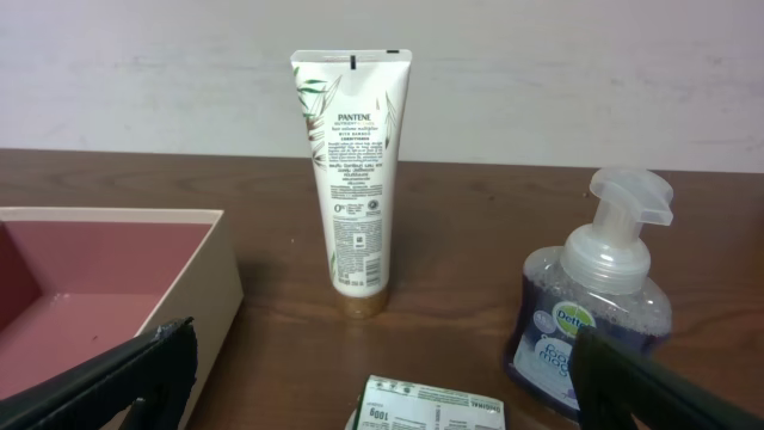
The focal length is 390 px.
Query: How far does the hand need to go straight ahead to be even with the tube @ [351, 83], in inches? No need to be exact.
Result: 7 in ahead.
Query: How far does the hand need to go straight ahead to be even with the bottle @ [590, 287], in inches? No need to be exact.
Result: 4 in ahead.
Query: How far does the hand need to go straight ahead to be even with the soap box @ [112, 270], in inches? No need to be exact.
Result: 8 in ahead.
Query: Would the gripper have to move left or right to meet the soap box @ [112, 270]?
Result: Left for the soap box @ [112, 270].
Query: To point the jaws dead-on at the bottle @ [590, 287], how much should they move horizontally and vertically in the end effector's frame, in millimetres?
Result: You'd move 116 mm right and 54 mm down.
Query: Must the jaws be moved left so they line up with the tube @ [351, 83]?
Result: yes
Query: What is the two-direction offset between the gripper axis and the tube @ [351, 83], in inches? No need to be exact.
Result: Move 1 in left and 2 in up.
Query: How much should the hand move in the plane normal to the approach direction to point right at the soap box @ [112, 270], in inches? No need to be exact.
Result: Go 9 in left and 4 in down.
